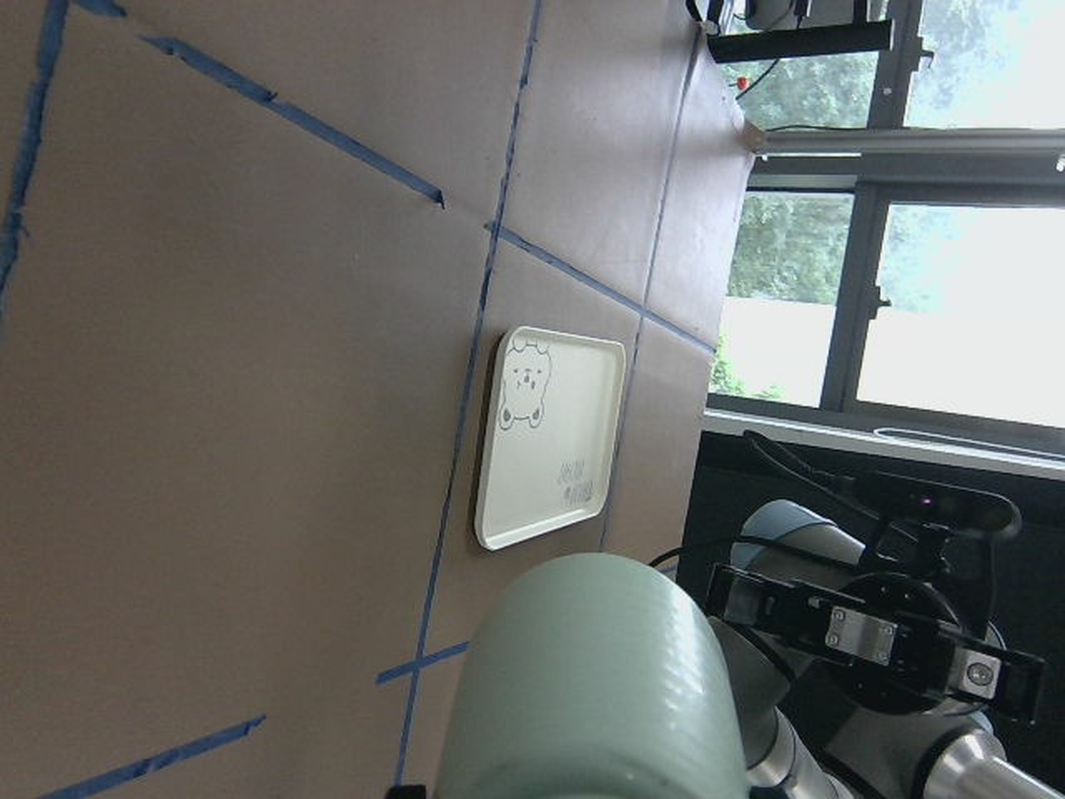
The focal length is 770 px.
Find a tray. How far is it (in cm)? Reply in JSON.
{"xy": [556, 382], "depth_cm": 85.1}
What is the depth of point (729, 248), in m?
1.396
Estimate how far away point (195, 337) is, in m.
0.437
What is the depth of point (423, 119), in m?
0.585
